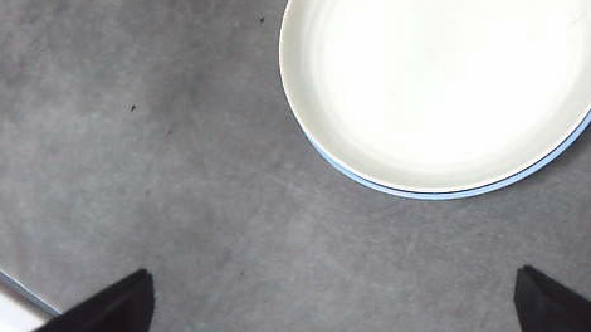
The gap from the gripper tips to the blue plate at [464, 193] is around 8.4 in.
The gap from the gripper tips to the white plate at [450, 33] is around 11.4 in.
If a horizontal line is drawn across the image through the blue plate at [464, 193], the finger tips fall below it.
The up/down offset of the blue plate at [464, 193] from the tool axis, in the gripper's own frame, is 2.7 in down.
